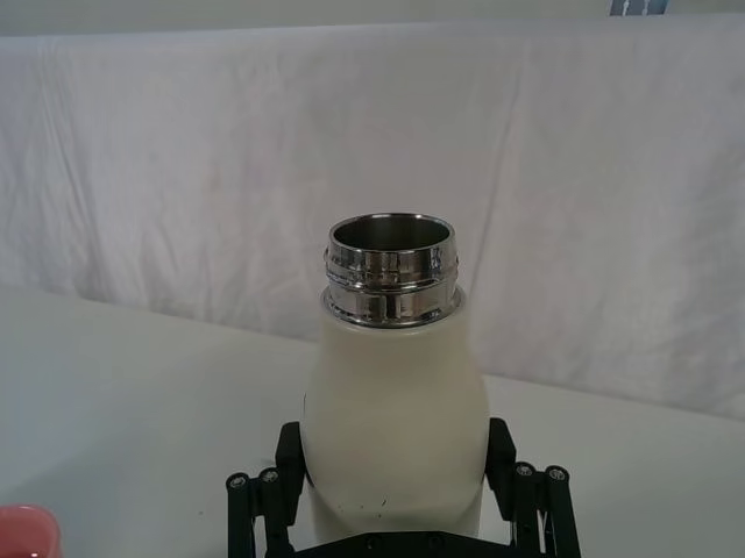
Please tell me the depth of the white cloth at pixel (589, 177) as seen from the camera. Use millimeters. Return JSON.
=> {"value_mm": 404}
